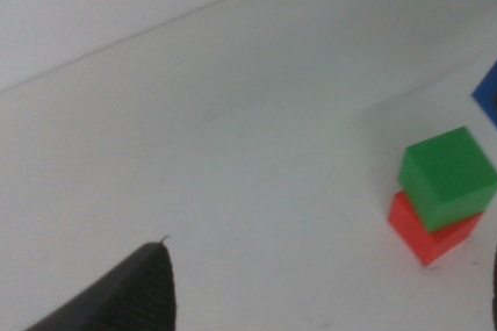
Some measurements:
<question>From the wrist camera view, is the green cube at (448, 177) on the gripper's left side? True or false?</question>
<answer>False.</answer>
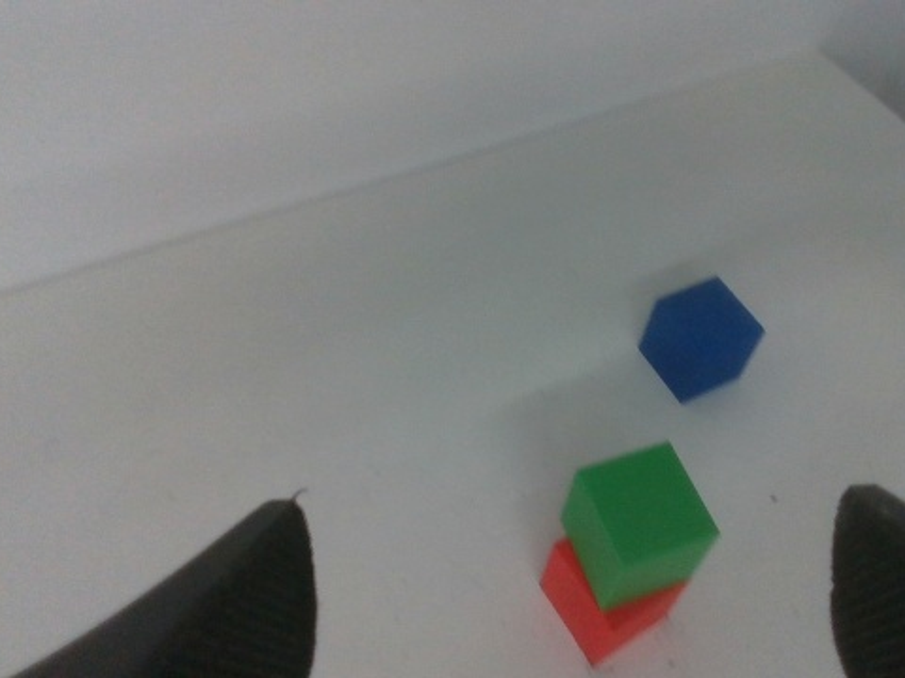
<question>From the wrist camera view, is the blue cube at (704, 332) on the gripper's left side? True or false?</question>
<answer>False.</answer>
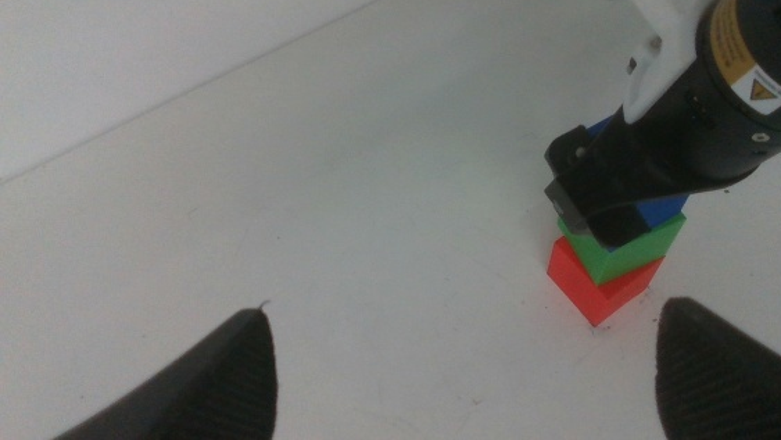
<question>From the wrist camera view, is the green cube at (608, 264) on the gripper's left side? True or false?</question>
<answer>False.</answer>
